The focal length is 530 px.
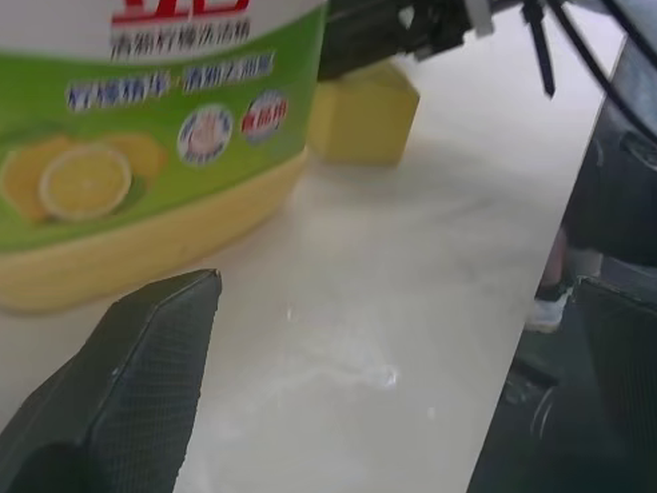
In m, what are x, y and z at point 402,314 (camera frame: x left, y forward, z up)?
(-0.032, 0.223, -0.029)

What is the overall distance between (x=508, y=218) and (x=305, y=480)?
183 mm

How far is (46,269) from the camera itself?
6.69 inches

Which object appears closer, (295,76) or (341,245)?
(295,76)

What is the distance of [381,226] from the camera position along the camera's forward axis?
0.262 m

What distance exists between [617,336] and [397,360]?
0.128 m

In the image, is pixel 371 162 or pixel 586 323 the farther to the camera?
pixel 371 162

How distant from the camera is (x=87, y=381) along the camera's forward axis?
64 mm

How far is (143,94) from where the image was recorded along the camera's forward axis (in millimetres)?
147

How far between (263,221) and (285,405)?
94 mm

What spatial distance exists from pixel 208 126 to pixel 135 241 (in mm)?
47

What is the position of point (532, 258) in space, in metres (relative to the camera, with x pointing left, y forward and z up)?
(-0.104, 0.263, -0.006)

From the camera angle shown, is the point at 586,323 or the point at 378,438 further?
the point at 378,438

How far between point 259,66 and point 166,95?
0.101ft

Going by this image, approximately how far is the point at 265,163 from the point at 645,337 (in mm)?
148

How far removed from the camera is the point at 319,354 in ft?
0.662

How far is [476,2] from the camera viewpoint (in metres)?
0.215

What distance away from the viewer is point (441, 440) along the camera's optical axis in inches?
7.18

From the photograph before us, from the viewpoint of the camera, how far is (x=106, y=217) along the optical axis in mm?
168

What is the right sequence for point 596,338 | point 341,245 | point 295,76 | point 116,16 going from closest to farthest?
point 596,338
point 116,16
point 295,76
point 341,245

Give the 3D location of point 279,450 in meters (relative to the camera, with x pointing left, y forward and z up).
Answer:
(0.016, 0.171, -0.067)

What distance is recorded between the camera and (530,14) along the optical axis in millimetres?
231

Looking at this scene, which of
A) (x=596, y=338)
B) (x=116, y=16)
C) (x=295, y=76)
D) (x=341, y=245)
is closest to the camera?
(x=596, y=338)
